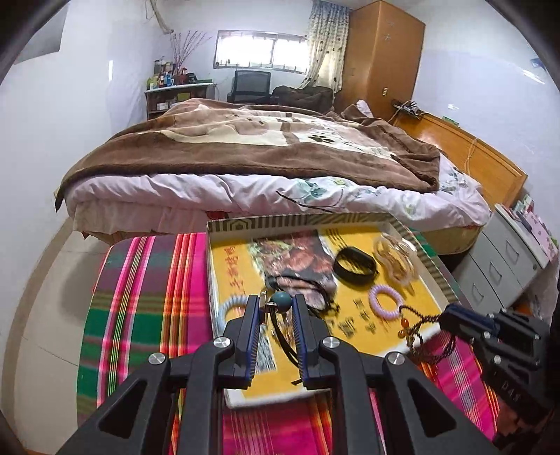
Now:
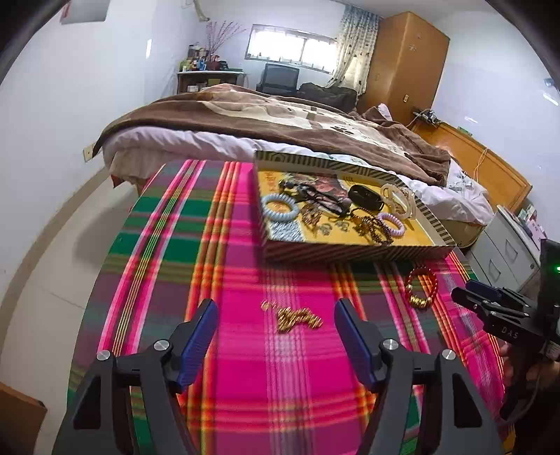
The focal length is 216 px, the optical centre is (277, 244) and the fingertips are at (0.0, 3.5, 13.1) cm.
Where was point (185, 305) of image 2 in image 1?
out of view
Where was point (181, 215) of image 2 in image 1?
[132, 342]
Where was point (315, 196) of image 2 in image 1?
[290, 285]
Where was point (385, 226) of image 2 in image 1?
[381, 310]
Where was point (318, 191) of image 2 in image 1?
[294, 274]
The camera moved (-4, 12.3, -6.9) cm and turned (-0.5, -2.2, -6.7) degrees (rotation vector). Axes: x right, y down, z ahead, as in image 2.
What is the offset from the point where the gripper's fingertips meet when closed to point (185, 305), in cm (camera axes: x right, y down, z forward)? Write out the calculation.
In image 1: out of view, so can't triangulate
Depth ≈ 17.2 cm
Right of the camera ≈ -8.1 cm
Down from the camera ≈ 5.3 cm
Offset = (right, down, depth) - fingertips = (-8.1, 5.3, 17.2) - (0.0, 3.5, 13.1) = (-8.1, 1.8, 4.1) cm
Would closing now pinch that exact spot? no
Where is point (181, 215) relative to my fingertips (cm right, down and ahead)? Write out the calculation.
In image 1: (132, 342)
Lens distortion: too large to triangulate
Depth ≈ 25.2 cm
Right of the camera ≈ -12.2 cm
Down from the camera ≈ -3.7 cm
Offset = (right, down, depth) - fingertips = (-12.2, -3.7, 25.2) - (0.0, 3.5, 13.1) = (-12.2, -7.2, 12.1) cm
Would closing now pinch that exact spot? no
